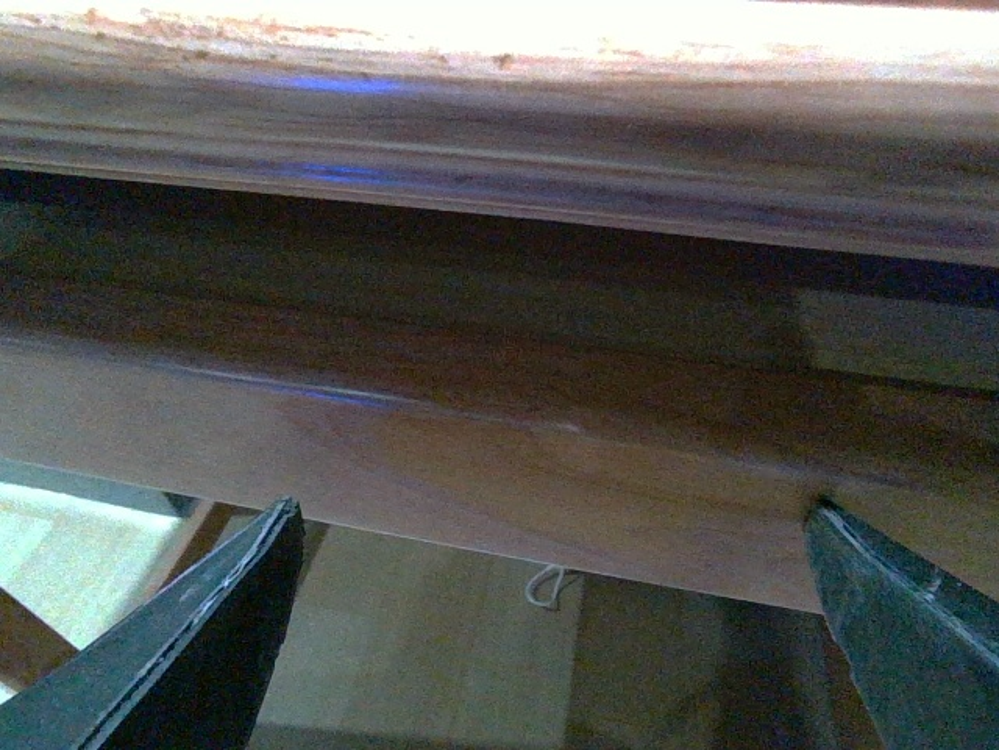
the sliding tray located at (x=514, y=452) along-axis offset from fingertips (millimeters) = 11
